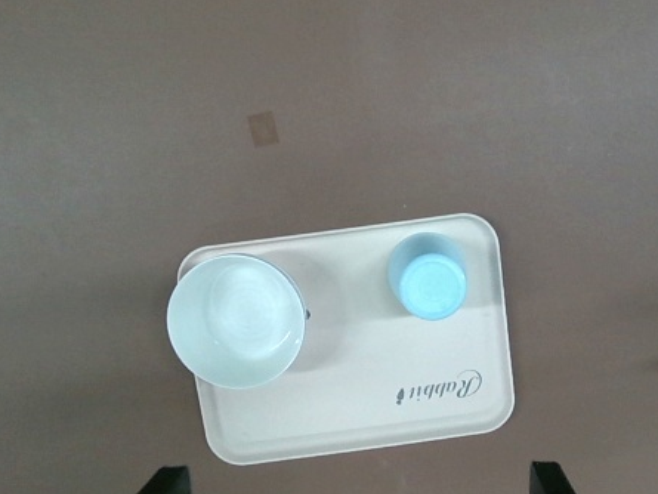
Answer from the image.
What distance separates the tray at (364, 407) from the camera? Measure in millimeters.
Roughly 574 millimeters.
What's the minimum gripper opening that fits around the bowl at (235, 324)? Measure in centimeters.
Somewhere near 12 centimeters.
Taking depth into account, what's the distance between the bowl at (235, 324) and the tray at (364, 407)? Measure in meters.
I'd say 0.15 meters.
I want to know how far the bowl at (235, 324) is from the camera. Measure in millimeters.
Looks like 541 millimeters.
